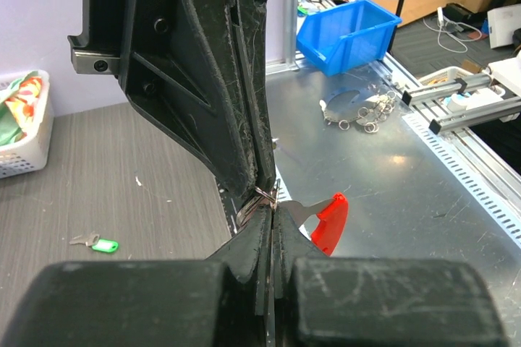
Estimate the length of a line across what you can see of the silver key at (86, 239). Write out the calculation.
Physical span ≈ 5.0 cm
Edges: (71, 239), (98, 239)
Span in the image = 98 − 71 = 27 px
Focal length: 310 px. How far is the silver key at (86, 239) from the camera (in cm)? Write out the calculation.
Distance = focal length × physical span / span in the image = 310 × 5.0 / 27 = 57.4 cm
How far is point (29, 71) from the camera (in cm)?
71.0
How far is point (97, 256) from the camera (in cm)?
53.5
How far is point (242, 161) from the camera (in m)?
0.124
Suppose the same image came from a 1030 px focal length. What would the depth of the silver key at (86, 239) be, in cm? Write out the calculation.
Distance = focal length × physical span / span in the image = 1030 × 5.0 / 27 = 190.7 cm
